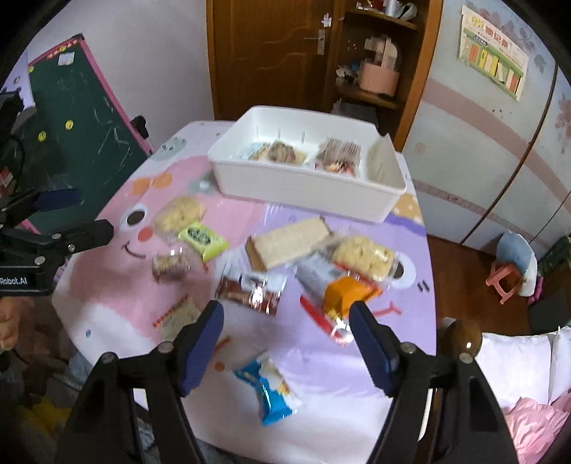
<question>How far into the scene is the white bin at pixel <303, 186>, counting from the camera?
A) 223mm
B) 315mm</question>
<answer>B</answer>
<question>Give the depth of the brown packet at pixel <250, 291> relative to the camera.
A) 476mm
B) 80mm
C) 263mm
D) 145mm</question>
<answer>C</answer>
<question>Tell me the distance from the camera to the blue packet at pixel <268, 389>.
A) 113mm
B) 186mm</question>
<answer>B</answer>
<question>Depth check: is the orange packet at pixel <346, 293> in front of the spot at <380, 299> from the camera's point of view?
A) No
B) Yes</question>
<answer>B</answer>
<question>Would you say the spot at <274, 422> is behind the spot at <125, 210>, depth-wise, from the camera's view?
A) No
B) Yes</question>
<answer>A</answer>
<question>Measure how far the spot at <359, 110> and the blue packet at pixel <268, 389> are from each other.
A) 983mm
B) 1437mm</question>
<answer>B</answer>
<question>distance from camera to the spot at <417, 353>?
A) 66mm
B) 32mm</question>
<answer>A</answer>
